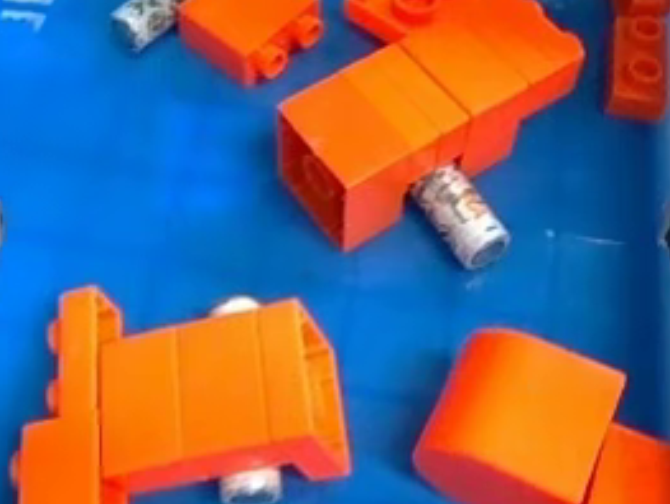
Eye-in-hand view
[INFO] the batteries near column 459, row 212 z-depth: 9 in.
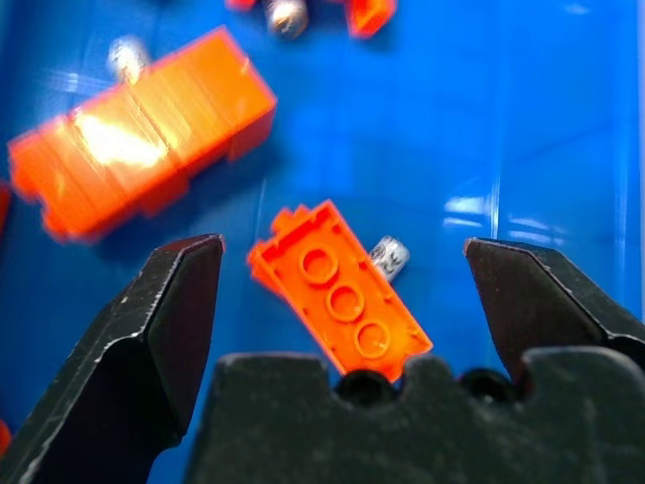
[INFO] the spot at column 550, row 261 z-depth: 3 in.
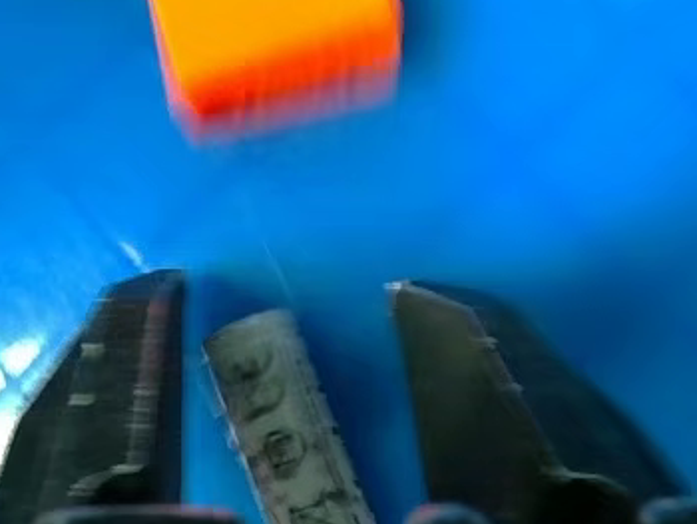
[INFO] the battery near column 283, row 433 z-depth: 4 in.
